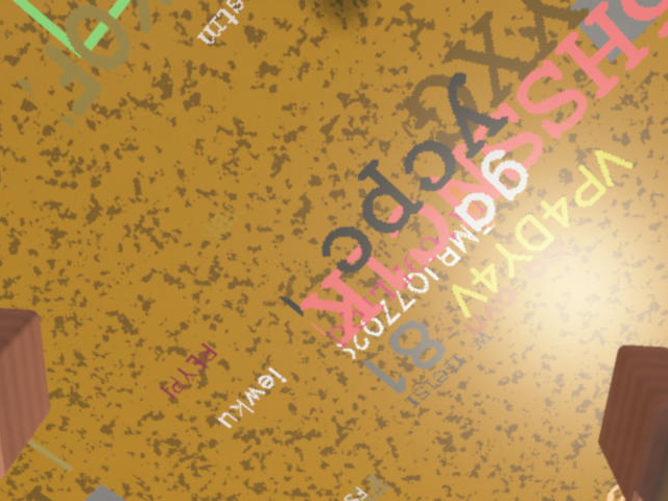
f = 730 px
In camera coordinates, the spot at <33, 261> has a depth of 19.9 cm.
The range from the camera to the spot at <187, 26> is 17.7 cm.
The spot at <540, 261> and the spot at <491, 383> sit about 3.9 cm from each other.
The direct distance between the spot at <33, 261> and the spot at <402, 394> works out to 10.8 cm.
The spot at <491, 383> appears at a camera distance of 21.0 cm.
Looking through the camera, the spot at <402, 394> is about 21.2 cm away.
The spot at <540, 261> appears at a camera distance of 19.6 cm.
